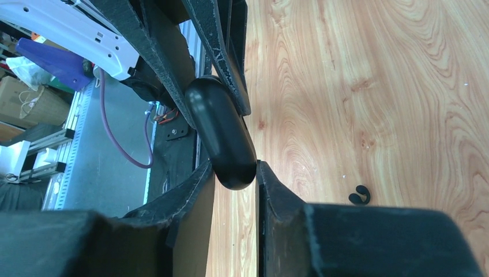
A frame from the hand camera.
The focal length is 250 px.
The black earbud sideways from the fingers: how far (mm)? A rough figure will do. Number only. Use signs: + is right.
148
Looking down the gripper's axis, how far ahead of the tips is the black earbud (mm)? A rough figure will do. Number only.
62
